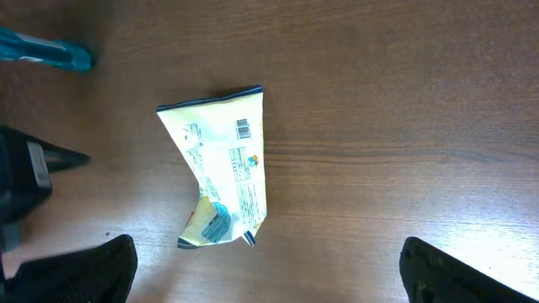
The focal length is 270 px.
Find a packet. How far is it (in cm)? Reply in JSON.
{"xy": [212, 124], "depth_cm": 34.7}
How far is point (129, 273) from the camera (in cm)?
9.1
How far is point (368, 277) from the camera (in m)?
0.363
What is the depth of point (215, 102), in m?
0.362
